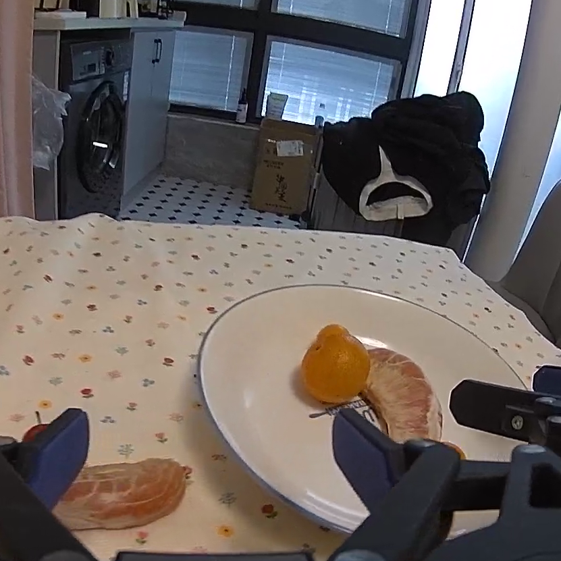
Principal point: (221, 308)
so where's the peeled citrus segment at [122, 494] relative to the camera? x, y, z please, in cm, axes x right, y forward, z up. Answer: (-4.0, 20.4, -8.5)
